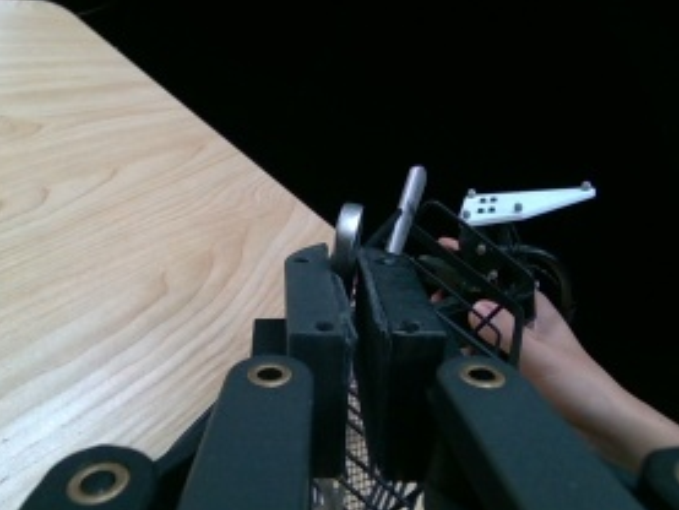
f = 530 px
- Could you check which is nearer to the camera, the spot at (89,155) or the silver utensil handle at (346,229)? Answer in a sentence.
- Of the spot at (89,155) and the silver utensil handle at (346,229), nearest the camera position is the silver utensil handle at (346,229).
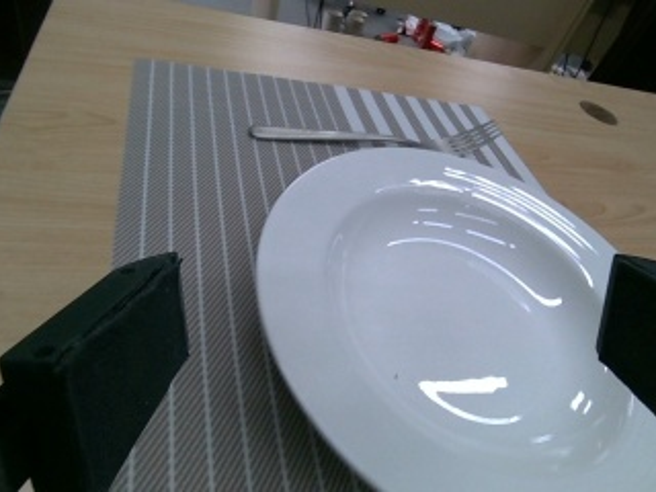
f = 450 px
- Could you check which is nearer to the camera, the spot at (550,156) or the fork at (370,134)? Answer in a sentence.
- Of the spot at (550,156) and the fork at (370,134), nearest the camera position is the fork at (370,134).
